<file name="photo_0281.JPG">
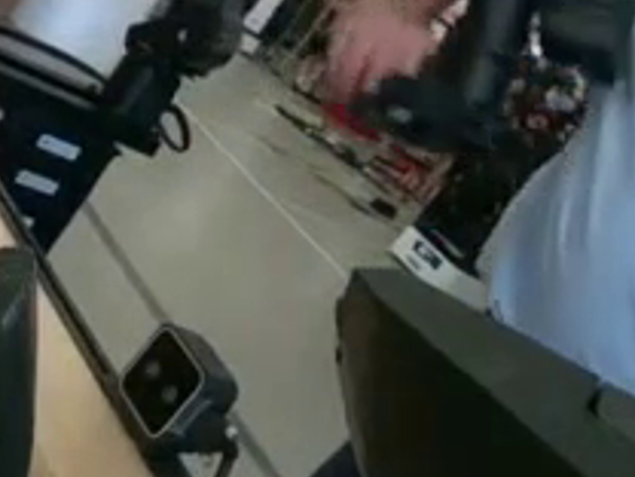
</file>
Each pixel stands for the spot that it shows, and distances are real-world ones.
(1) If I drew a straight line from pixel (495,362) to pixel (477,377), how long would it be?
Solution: It comes to 0.4 cm.
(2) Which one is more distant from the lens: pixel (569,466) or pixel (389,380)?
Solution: Pixel (389,380) is the more distant one.
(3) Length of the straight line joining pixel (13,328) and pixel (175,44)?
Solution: Roughly 84.9 cm.
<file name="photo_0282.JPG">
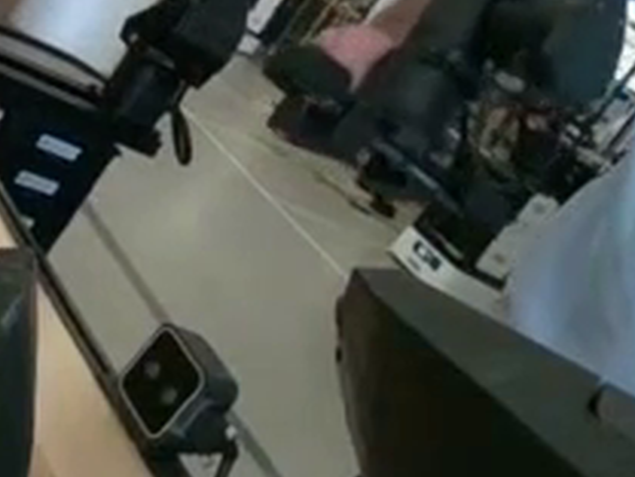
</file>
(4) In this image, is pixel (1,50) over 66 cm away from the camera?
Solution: Yes
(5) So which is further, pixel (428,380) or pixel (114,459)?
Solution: Pixel (114,459) is deeper.
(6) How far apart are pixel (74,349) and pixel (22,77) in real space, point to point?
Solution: My estimate is 39.5 cm.
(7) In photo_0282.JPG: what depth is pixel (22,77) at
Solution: Estimated at 86.3 cm.
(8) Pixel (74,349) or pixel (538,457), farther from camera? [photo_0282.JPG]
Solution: Pixel (74,349) is the farther one.
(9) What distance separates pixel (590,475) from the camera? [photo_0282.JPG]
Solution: That's 7.1 cm.
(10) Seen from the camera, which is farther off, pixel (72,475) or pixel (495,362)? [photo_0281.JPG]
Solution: Pixel (72,475), it's more distant.
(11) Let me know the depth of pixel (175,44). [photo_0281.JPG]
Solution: About 90.5 cm from the camera.
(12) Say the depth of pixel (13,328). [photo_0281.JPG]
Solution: Looks like 8.3 cm.
